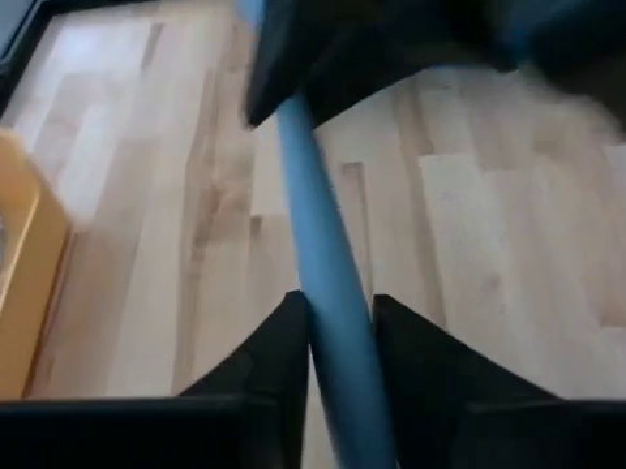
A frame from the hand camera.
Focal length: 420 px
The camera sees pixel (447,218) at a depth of 30 cm.
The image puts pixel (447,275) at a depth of 28 cm.
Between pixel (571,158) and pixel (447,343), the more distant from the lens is pixel (571,158).
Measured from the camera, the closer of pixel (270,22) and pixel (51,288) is pixel (270,22).
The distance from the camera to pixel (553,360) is 24 cm.
